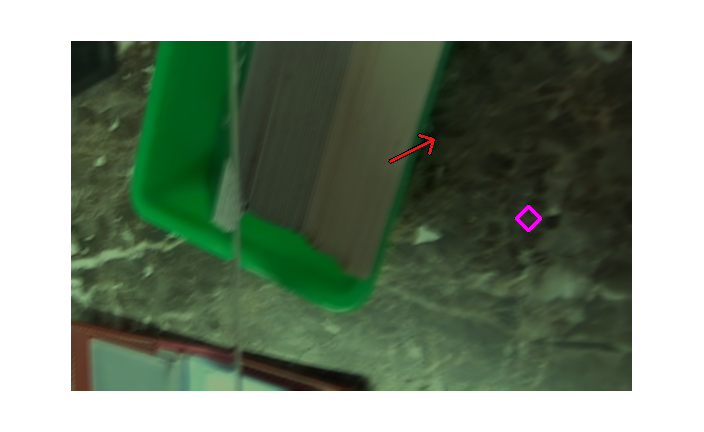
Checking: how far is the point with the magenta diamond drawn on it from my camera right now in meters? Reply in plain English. The camera is 0.166 meters from the point with the magenta diamond drawn on it.
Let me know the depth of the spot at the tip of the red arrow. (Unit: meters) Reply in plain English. Roughly 0.170 meters from the viewpoint.
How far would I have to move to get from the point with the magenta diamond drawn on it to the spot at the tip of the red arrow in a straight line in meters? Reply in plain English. Close to 0.038 meters.
